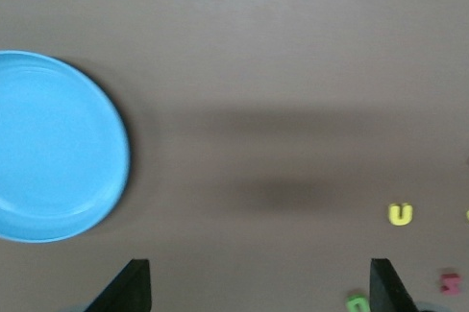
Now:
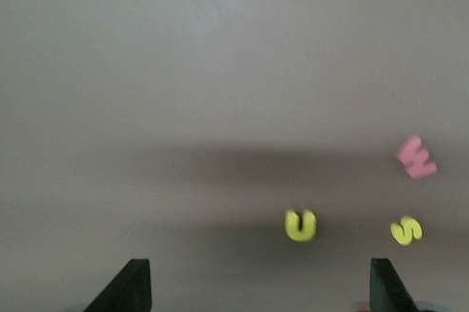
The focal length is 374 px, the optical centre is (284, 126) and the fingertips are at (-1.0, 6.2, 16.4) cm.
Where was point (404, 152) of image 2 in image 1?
out of view
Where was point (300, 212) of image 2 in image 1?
[401, 205]
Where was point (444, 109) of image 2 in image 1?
out of view
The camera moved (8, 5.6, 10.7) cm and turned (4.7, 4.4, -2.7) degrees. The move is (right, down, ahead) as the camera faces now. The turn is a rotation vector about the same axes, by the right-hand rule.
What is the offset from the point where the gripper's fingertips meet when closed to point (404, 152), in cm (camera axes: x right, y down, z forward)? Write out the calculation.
Same point in image 1: out of view, so can't triangulate
Depth by eye ≈ 31.5 cm
Right of the camera = (x − centre x) × depth ÷ focal length = (404 − 284) × 31.5 ÷ 374 = 10.1 cm
Down from the camera = (y − centre y) × depth ÷ focal length = (152 − 126) × 31.5 ÷ 374 = 2.2 cm
Offset = (right, down, depth) − fingertips = (10.1, 2.2, 31.5) − (-1.0, 6.2, 16.4) = (11.1, -4.0, 15.1) cm
Between the fingers? no
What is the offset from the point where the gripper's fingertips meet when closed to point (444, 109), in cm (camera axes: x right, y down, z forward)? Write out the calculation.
Same point in image 1: out of view, so can't triangulate
Depth by eye ≈ 32.2 cm
Right of the camera = (x − centre x) × depth ÷ focal length = (444 − 284) × 32.2 ÷ 374 = 13.8 cm
Down from the camera = (y − centre y) × depth ÷ focal length = (109 − 126) × 32.2 ÷ 374 = -1.5 cm
Offset = (right, down, depth) − fingertips = (13.8, -1.5, 32.2) − (-1.0, 6.2, 16.4) = (14.8, -7.7, 15.8) cm
Between the fingers? no
